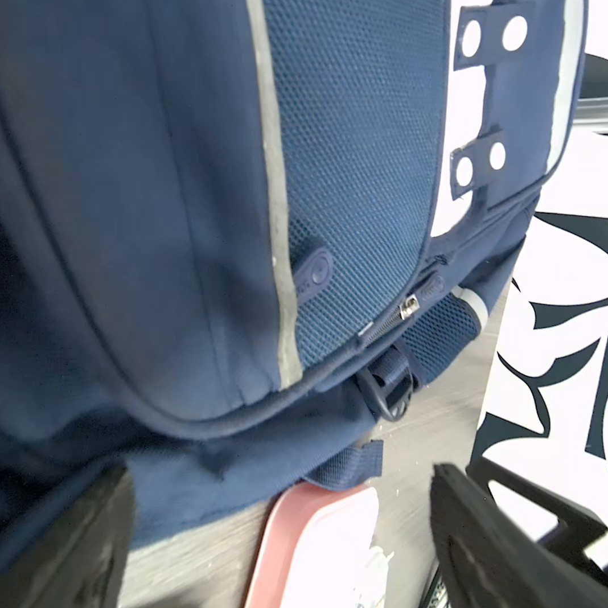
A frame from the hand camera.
How big is the sideways gap from the hand to the backpack at x=315, y=149, and which way, in inches?

0.5 inches to the right

How far in front of the end effector tip, along its axis, is the backpack at x=315, y=149?
[A] 1.1 inches [B] 1.9 inches [C] 0.7 inches [D] 0.4 inches

[B]

in gripper-cam coordinates, is the backpack at x=315, y=149 an up move or a down move?
[A] down [B] up

[B]

